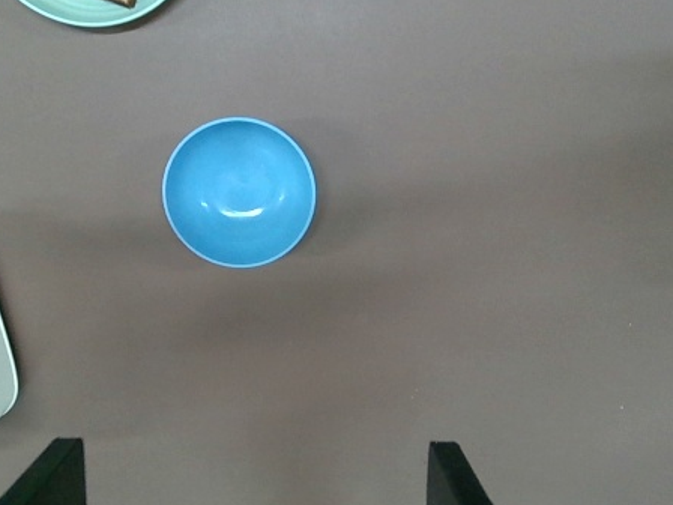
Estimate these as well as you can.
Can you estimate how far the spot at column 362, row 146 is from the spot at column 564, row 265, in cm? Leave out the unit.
24.2
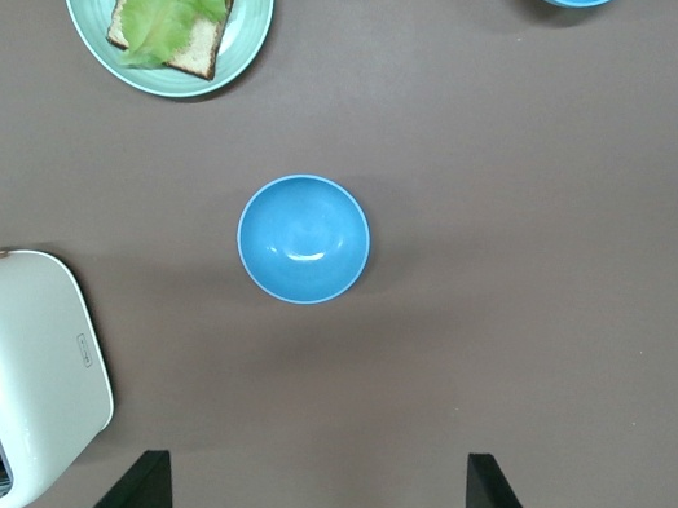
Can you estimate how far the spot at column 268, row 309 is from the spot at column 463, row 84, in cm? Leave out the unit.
32.6
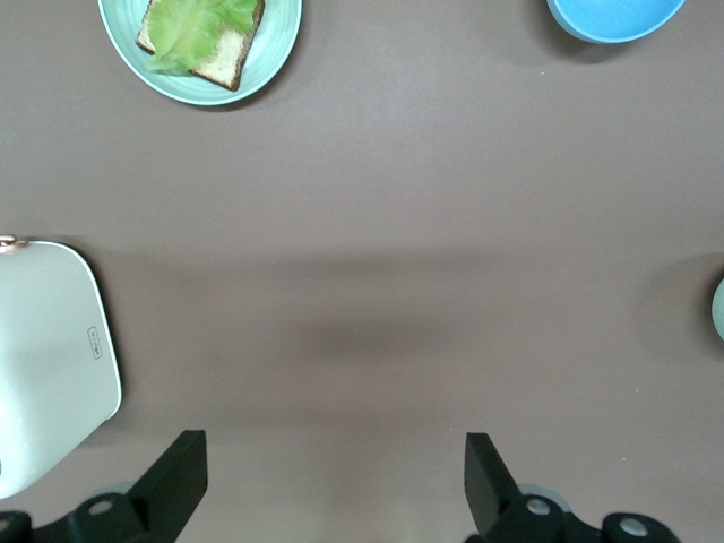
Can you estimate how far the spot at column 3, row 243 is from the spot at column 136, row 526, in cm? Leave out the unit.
50.6
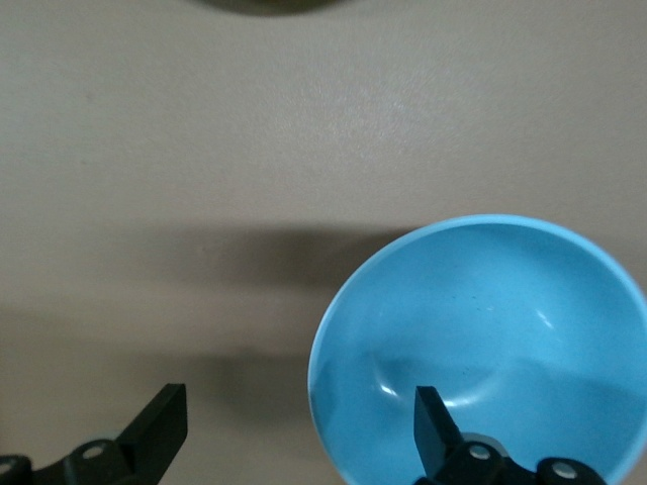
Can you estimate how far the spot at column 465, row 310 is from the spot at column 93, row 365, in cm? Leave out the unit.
20.0
